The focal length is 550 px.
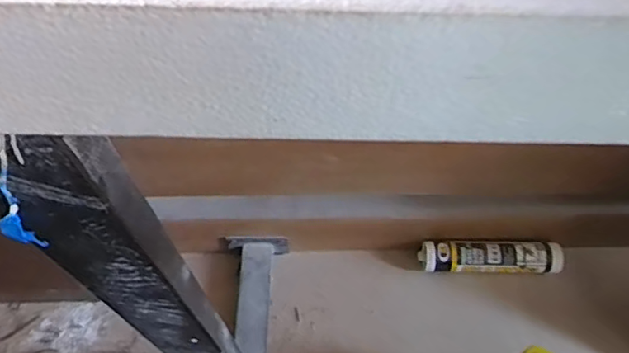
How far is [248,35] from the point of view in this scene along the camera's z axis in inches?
3.26

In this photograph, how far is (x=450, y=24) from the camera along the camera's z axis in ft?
0.266

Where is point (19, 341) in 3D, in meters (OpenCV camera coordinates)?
(-0.439, 0.245, 0.824)

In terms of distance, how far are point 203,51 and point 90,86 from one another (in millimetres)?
21

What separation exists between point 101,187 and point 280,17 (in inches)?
6.24

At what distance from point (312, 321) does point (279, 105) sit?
78.3 centimetres

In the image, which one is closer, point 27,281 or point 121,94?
point 121,94

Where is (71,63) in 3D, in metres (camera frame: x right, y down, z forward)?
(-0.038, -0.018, 0.087)

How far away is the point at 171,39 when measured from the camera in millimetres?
84

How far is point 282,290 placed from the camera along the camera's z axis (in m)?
0.872

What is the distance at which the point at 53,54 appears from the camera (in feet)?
0.282

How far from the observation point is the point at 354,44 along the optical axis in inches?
3.33

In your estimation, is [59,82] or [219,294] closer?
[59,82]

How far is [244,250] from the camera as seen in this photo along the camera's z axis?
87.4 cm

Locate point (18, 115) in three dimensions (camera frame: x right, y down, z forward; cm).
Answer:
(-5.1, -1.1, 9.6)

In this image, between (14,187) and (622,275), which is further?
(622,275)

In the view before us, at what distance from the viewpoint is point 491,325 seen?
0.718 m

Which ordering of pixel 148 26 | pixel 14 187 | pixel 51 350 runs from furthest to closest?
1. pixel 51 350
2. pixel 14 187
3. pixel 148 26

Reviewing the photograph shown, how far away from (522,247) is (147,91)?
0.848m

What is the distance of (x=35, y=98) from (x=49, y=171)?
11.6cm

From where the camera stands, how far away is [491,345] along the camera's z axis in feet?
2.245

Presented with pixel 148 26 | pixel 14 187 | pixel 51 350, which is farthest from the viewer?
pixel 51 350

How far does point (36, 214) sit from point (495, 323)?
2.047ft
